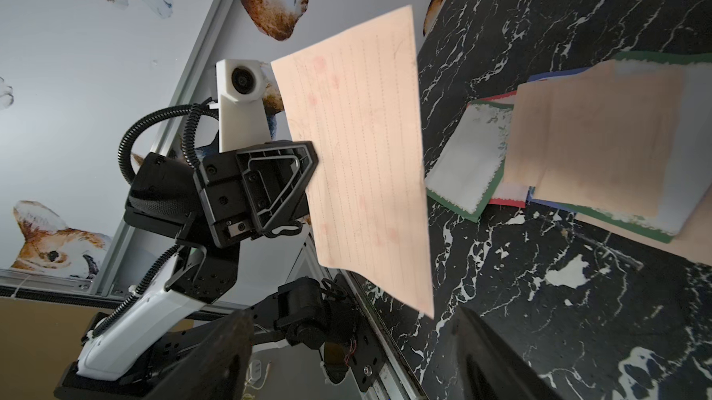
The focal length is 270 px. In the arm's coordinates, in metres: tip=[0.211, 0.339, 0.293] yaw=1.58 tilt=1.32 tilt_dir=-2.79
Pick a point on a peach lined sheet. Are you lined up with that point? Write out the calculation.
Peach lined sheet: pixel (347, 83)
Where the gripper would land if it went straight down: (612, 372)
Error right in the picture: about 0.014 m, after correcting for the viewing angle (in raw pixels, the point is left of the landing spot)
Error up in the picture: about 0.104 m
Picture right, in the arm's axes = (cos(yaw), sin(yaw)) = (cos(1.58), sin(1.58)) = (-0.009, 1.000)
Picture up, in the arm's axes = (-sin(yaw), cos(yaw)) = (-1.000, -0.009)
Move = error right * picture right + error up * picture up = 0.014 * (-0.009, 1.000) + 0.104 * (-1.000, -0.009) = (-0.104, 0.013) m
Goal = tip + move = (0.211, 0.339) + (-0.104, 0.013) = (0.107, 0.352) m
Length of the move = sqrt((-0.104)^2 + 0.013^2) = 0.105 m
Lined up (within 0.02 m)? 0.105 >= 0.02, so no
